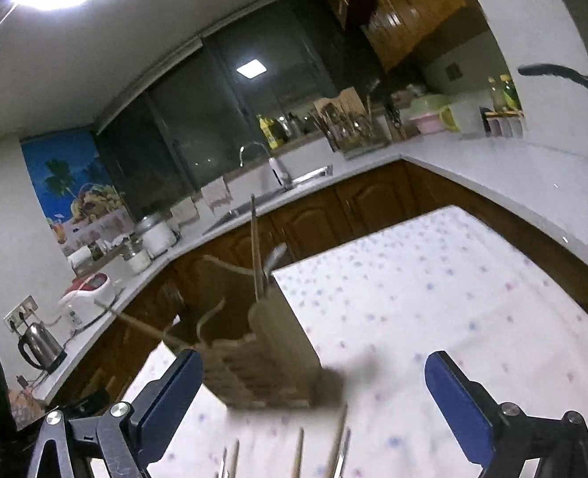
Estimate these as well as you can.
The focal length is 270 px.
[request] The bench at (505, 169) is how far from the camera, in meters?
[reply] 0.469
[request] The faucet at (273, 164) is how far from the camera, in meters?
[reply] 1.683
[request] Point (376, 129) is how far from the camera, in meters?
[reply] 1.517
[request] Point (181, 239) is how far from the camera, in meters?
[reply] 1.909
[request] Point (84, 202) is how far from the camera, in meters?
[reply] 1.716
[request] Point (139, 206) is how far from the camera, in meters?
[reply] 2.237
